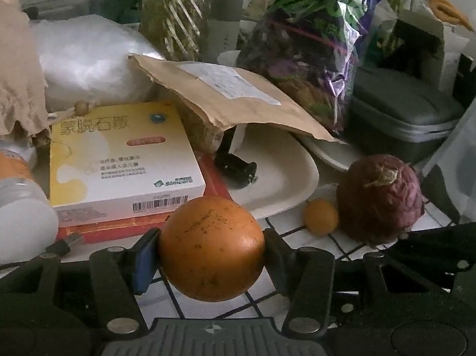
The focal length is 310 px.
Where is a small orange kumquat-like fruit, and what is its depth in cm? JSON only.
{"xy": [320, 217], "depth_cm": 23.2}
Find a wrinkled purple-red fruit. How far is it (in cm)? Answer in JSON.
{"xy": [380, 199], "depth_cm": 20.7}
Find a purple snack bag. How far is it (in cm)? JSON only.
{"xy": [318, 26], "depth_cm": 27.5}
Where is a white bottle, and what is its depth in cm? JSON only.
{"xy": [9, 208], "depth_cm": 14.3}
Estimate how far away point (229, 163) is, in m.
0.27
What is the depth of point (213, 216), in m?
0.12
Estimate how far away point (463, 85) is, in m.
0.38
